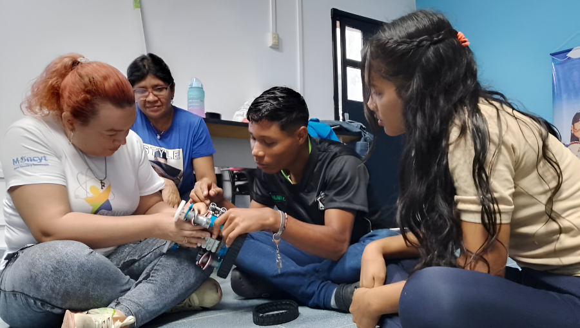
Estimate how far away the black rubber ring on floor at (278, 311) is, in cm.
110.3
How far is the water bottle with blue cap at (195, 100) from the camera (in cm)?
251.2
